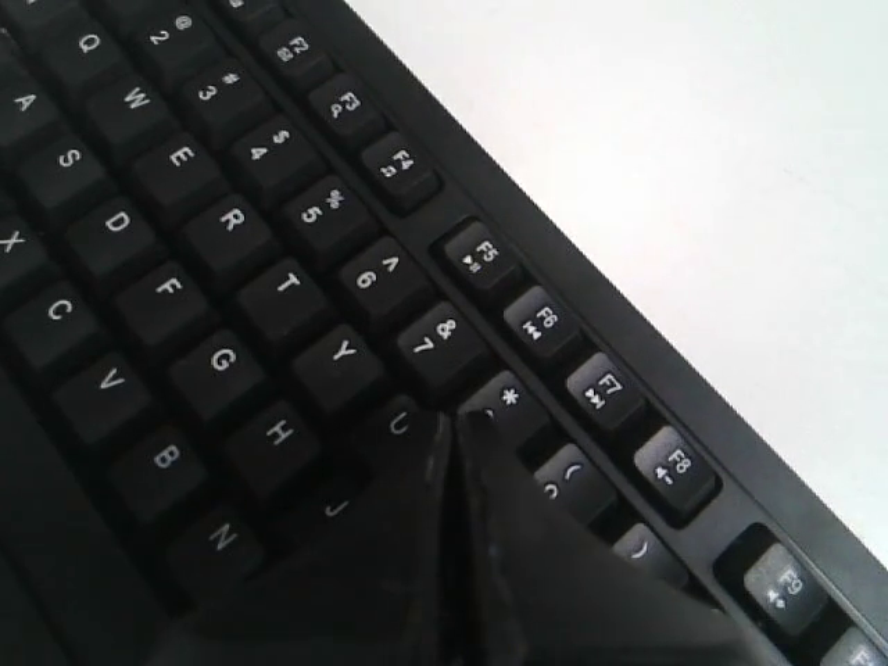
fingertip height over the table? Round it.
0.03 m

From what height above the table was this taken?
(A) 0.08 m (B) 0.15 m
B

